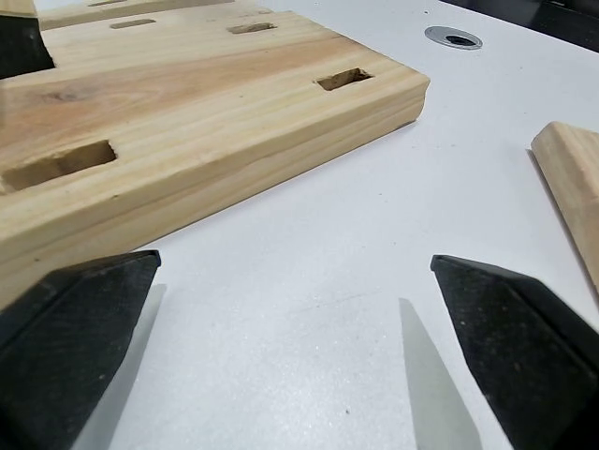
**Question:** Estimate how far from the lens pixel (461, 335) is.
**Answer:** approximately 7.9 cm

**Question:** Please report the distance between the lens and pixel (75, 298).
**Answer:** approximately 6.1 cm

**Question:** Guess how far pixel (225, 319) is from the lens.
**Answer:** approximately 10.1 cm

**Question:** I want to know how far pixel (226, 41) is from the camera.
**Answer:** approximately 18.2 cm

**Question:** In the actual world, pixel (226, 41) is how far from pixel (461, 335)?
**Answer:** approximately 20.6 cm

**Question:** Work out whether pixel (242, 326) or pixel (357, 142) is the more distant one.
**Answer:** pixel (357, 142)

**Question:** Quick one: depth of pixel (471, 127)?
**Answer:** approximately 18.8 cm

